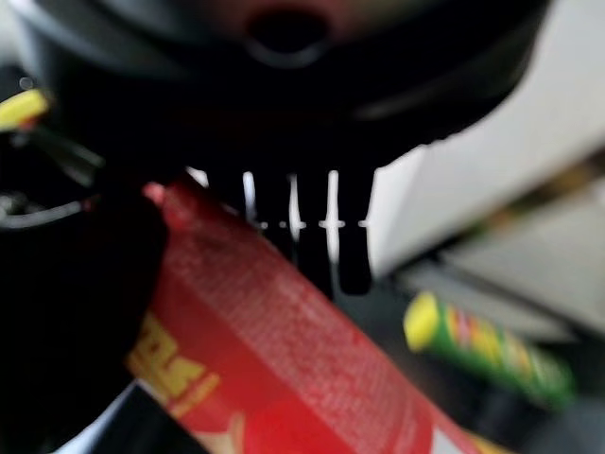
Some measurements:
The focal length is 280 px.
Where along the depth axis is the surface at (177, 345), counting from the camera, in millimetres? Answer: 76 millimetres.
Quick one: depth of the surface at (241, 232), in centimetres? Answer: Around 8.3 centimetres.
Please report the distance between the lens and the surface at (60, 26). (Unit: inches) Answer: Around 1.7 inches.
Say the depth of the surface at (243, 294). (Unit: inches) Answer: Depth: 3.1 inches.
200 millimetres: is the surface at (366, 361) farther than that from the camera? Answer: no
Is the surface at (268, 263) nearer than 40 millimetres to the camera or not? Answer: no
